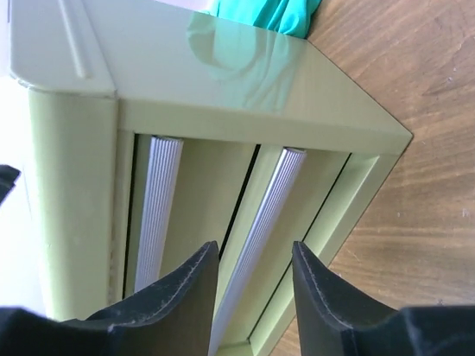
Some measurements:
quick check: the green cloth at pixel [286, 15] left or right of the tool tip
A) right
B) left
A
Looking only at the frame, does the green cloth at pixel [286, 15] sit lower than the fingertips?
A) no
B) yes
A
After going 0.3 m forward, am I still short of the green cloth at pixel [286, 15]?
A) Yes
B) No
B
